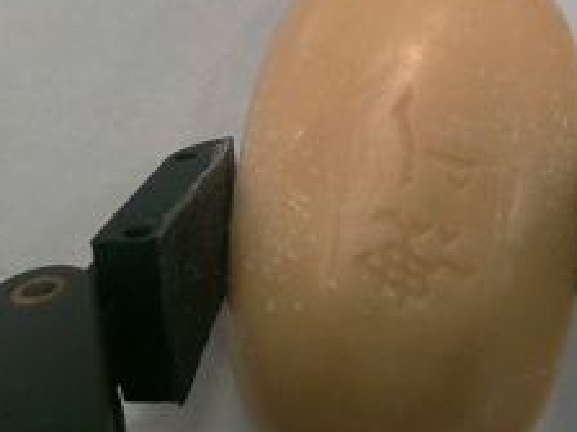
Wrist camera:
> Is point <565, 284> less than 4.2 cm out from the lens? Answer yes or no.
No.
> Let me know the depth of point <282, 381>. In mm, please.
84 mm.
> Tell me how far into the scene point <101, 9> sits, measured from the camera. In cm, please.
11.5 cm.
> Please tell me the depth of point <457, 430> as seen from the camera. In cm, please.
8.0 cm.
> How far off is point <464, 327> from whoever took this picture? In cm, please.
7.6 cm.
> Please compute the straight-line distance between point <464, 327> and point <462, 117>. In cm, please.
3.0 cm.
